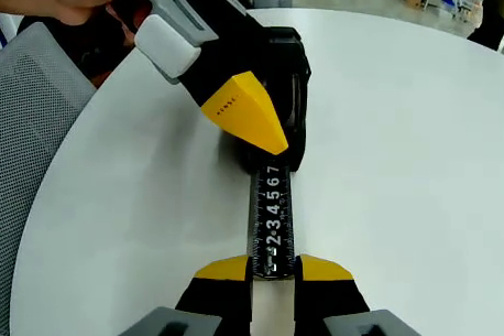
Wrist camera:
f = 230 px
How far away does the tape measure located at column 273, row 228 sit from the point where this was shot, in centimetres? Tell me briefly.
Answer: Around 12.0 centimeters.
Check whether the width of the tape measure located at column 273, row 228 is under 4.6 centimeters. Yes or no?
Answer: Yes.
